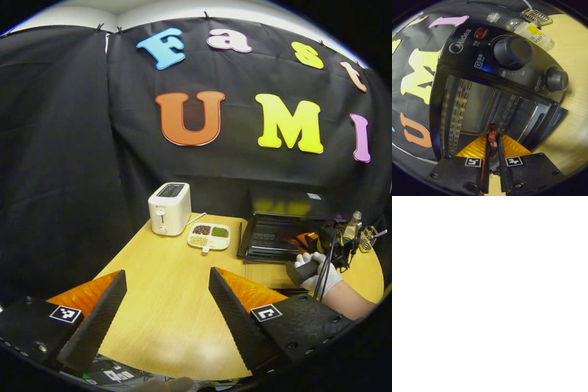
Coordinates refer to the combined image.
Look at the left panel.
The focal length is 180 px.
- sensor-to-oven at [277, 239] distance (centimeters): 51.3
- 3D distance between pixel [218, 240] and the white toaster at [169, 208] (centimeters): 20.5
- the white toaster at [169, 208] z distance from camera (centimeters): 55.7
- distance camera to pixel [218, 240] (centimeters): 56.5
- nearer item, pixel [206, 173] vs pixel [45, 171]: pixel [45, 171]
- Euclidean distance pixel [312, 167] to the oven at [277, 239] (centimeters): 43.1
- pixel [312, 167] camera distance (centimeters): 65.7
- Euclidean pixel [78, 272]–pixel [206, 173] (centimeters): 82.6
